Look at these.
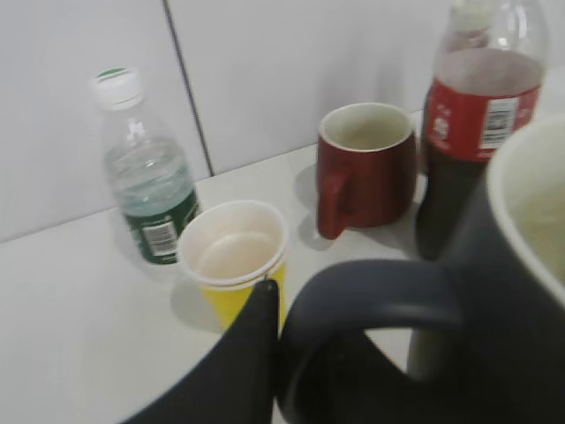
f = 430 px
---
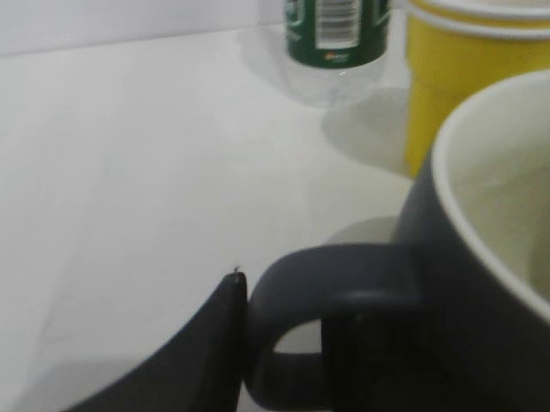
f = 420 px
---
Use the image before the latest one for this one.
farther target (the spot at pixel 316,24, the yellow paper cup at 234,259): spot at pixel 316,24
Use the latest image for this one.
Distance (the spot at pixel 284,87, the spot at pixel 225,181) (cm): 8.6
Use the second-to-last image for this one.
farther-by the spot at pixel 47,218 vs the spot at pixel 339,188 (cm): 9.4
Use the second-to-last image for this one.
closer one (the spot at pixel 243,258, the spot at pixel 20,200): spot at pixel 243,258
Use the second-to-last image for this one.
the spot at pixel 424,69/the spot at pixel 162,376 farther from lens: spot at pixel 424,69
